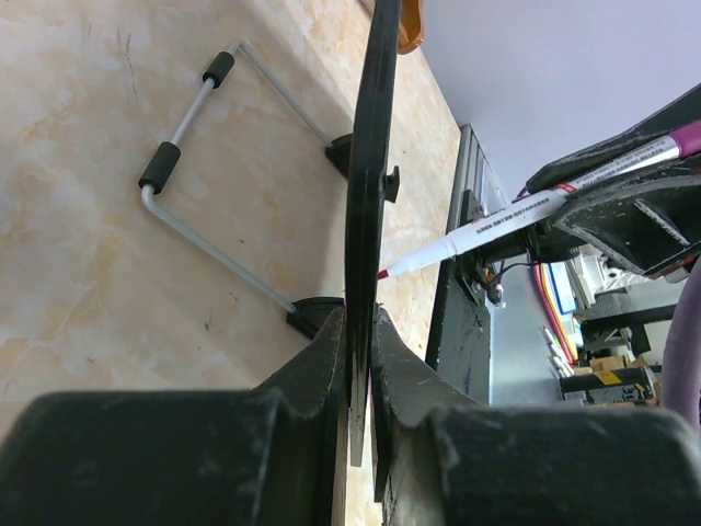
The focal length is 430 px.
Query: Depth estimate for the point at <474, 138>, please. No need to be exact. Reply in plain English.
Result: The camera is 78 centimetres from the point at <474, 138>.
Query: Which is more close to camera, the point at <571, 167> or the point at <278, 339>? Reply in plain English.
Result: The point at <571, 167> is closest.
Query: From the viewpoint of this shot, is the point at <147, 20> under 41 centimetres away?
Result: yep
